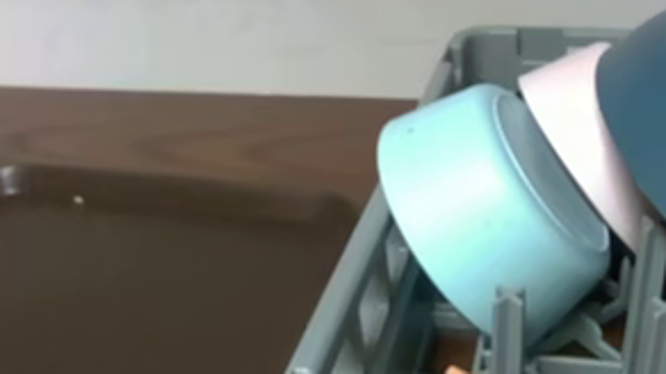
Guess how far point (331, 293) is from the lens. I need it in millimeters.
Approx. 246 millimeters
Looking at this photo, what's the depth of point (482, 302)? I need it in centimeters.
Approx. 28.3 centimeters
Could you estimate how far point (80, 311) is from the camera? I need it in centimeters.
Approx. 42.1 centimeters
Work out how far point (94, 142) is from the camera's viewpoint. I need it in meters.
Approx. 0.620 meters
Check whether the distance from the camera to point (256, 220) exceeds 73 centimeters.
No
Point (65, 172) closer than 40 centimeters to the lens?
No
